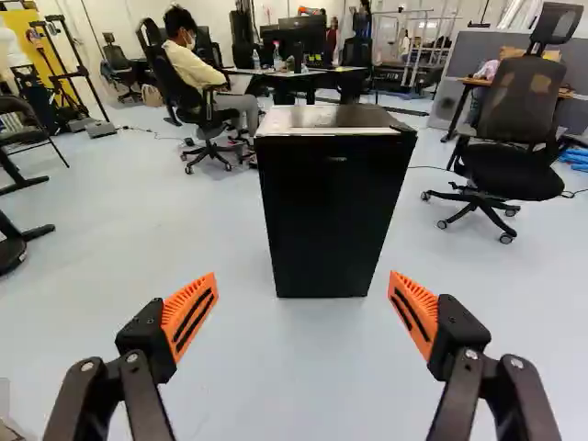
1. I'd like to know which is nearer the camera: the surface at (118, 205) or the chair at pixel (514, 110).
the chair at pixel (514, 110)
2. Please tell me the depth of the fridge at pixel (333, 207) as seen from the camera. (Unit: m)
0.767 m
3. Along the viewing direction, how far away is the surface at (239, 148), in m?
2.706 m
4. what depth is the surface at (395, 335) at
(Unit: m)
0.961 m
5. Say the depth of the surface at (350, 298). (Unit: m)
1.115 m
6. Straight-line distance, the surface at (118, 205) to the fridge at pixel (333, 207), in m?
1.985 m
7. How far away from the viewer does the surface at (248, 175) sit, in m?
2.231 m
